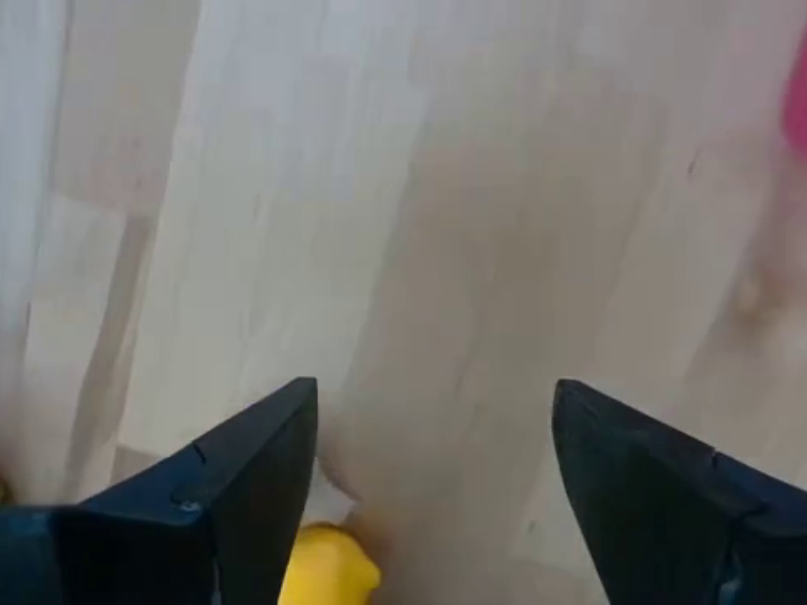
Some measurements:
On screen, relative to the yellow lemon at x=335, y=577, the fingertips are higher.
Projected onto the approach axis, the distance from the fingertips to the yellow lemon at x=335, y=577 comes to 0.084 metres.
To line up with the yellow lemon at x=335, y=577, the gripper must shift left.
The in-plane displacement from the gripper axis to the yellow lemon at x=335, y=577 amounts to 0.034 metres left and 0.134 metres down.
